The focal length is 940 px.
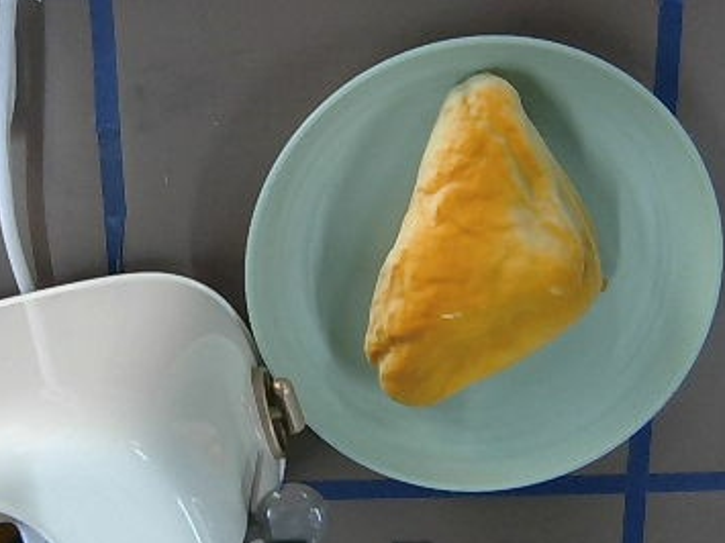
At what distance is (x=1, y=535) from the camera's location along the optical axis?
0.29m

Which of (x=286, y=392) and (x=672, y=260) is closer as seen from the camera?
(x=286, y=392)

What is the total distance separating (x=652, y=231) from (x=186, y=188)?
0.665 ft

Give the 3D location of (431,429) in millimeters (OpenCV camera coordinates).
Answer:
(31, 72, 437)

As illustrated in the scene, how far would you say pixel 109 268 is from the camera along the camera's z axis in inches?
16.51

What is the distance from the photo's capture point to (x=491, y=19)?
39.8cm

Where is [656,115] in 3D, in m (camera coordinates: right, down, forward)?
(0.118, -0.063, 0.389)

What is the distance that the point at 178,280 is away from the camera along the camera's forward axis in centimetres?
40.2

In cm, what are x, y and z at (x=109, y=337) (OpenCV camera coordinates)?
(-9.3, 2.4, 34.2)

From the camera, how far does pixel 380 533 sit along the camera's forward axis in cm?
46.1

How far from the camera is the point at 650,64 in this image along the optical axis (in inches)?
15.97

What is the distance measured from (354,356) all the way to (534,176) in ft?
0.38

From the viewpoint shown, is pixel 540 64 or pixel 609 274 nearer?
pixel 540 64

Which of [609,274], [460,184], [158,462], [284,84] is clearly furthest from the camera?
[609,274]

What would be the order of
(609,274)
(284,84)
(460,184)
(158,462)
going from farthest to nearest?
(609,274) → (284,84) → (460,184) → (158,462)

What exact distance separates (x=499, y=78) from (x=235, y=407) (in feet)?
0.56

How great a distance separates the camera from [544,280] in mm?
376

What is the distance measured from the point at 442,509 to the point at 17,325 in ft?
0.71

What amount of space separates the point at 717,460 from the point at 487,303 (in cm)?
15.9

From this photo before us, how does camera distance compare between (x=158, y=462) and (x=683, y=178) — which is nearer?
(x=158, y=462)

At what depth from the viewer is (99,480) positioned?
27.3cm

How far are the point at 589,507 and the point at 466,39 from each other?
232 mm

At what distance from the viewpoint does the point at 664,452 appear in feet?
1.50
